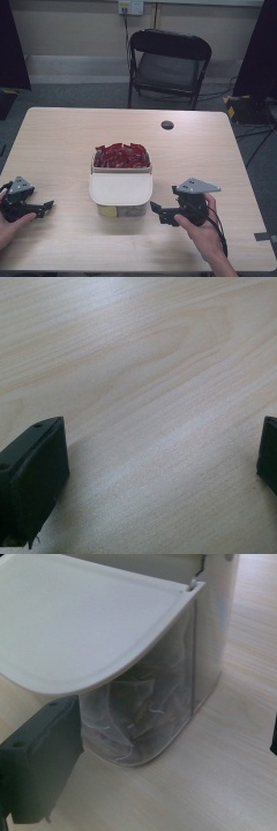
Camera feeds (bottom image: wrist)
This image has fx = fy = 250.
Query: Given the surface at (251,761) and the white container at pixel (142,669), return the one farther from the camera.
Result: The surface at (251,761) is the more distant one.
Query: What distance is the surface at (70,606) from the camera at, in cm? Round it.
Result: The surface at (70,606) sits about 15 centimetres away.
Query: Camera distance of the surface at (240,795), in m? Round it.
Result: The depth is 0.17 metres.
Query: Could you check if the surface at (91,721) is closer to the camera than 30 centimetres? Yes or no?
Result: yes
